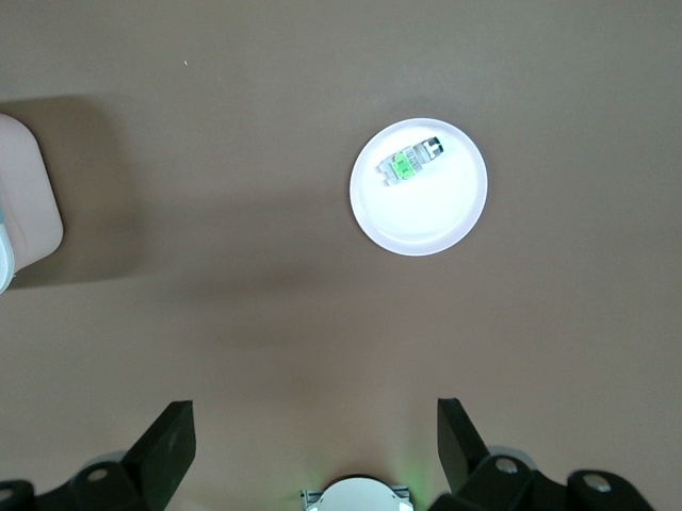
What's the distance between the gripper's fingertips and the plate at <420, 215>, in centimetres?
44.7 centimetres.
